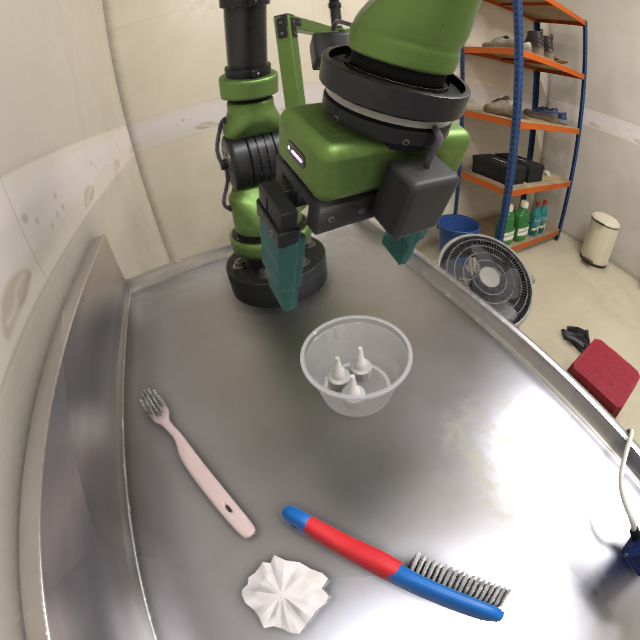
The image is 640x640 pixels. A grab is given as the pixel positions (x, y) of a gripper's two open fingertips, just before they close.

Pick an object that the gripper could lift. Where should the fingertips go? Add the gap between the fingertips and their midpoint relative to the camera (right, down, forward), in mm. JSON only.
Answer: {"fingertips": [[376, 590], [400, 550]], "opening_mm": 41, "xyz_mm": [57, 207, 212]}

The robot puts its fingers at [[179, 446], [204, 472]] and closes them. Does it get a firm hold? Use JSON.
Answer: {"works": false, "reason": "too_narrow"}

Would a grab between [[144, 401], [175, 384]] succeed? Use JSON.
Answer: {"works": false, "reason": "off_balance"}

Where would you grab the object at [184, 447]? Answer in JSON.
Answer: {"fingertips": [[176, 469], [205, 448]]}

